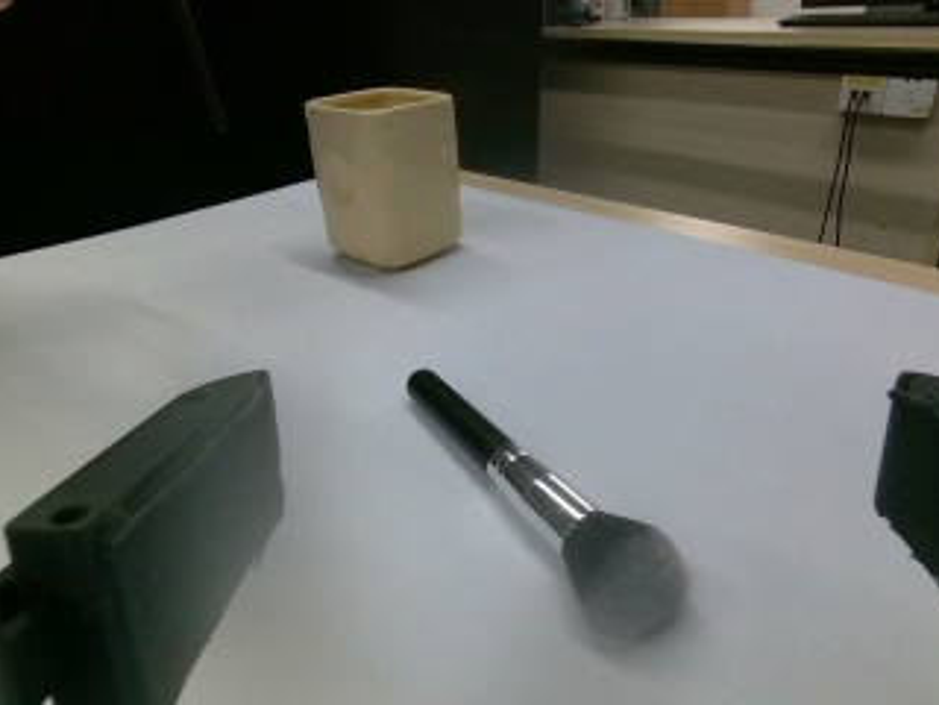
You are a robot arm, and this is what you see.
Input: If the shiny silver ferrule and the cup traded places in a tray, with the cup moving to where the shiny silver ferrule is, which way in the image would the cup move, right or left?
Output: right
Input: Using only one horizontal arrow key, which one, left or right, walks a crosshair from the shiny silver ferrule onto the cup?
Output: left
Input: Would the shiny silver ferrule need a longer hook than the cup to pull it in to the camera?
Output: no
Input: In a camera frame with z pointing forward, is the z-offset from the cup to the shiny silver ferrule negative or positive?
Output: negative
